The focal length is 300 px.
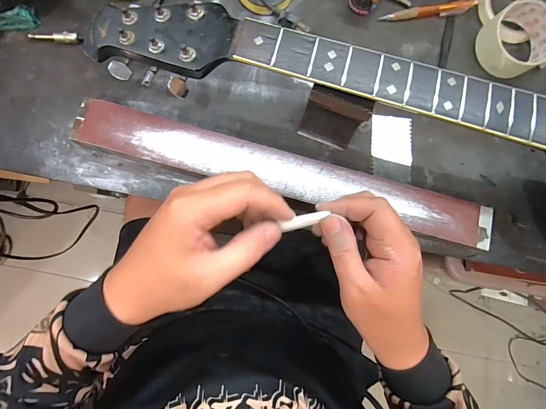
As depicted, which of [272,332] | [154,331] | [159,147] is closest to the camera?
[159,147]

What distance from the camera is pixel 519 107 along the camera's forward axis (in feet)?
0.921

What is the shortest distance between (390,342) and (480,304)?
115.5 centimetres

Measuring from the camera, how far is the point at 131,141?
12.77 inches

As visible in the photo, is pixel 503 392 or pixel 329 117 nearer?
pixel 329 117

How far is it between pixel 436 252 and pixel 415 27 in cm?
30.7

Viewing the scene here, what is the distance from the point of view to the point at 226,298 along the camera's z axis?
1.522 feet

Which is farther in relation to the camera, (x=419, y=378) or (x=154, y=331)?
(x=154, y=331)

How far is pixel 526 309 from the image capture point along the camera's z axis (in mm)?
1091

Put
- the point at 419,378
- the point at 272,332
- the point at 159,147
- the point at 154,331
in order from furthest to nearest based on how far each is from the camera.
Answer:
the point at 154,331 > the point at 272,332 > the point at 159,147 > the point at 419,378

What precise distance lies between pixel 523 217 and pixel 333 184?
0.831 ft

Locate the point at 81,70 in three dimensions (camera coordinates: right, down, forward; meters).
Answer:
(-0.230, -0.161, 0.359)

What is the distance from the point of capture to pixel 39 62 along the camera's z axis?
14.26 inches

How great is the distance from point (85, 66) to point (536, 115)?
1.593 feet

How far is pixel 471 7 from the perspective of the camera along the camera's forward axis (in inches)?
16.71

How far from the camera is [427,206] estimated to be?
344 mm

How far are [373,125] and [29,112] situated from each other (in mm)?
415

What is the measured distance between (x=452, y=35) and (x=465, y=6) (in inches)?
1.71

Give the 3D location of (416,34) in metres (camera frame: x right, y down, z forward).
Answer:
(0.197, -0.234, 0.417)

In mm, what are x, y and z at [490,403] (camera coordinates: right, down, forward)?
(791, 726, 1088)

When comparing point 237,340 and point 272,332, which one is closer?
point 237,340

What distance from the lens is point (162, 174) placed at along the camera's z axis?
35.0 cm

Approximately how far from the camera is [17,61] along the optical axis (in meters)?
0.360
